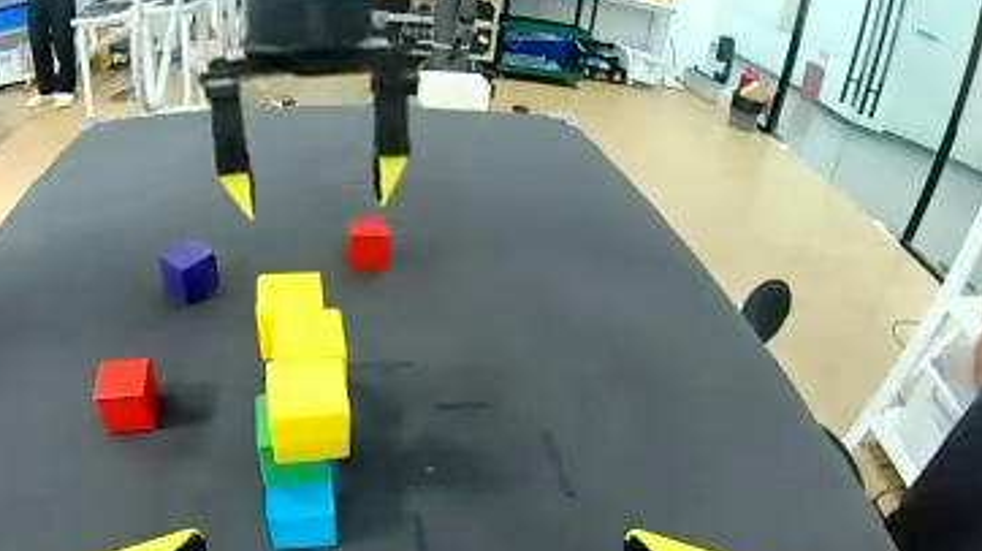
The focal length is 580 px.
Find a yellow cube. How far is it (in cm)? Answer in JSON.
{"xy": [305, 392], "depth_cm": 21.3}
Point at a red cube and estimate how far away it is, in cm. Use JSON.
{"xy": [126, 392], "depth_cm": 27.5}
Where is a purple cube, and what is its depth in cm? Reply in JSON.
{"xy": [191, 264], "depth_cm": 36.7}
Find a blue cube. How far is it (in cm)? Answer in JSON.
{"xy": [299, 508], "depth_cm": 24.0}
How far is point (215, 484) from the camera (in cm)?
27.4
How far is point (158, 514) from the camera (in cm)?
25.5
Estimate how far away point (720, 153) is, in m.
3.06
